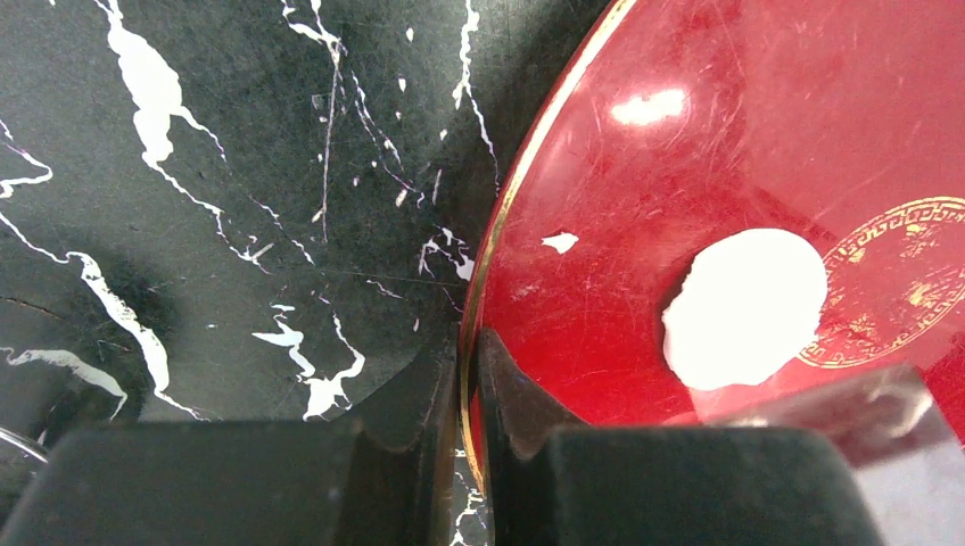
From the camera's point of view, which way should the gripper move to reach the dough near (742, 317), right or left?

right

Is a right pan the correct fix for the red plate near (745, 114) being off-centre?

yes

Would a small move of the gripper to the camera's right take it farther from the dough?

no

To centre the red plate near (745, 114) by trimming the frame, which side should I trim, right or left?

left

